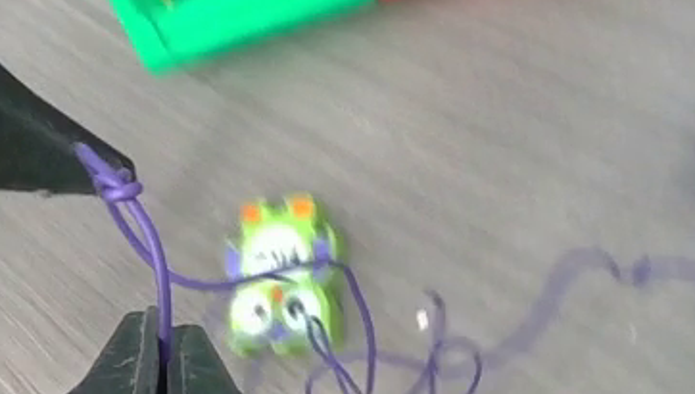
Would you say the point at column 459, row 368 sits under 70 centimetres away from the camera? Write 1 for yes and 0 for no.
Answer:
1
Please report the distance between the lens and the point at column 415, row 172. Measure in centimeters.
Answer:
39.5 centimetres or so.
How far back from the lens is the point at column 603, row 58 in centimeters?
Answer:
38.6 centimetres, roughly.
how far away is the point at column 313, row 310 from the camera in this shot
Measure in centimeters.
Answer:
It's about 37.1 centimetres away.
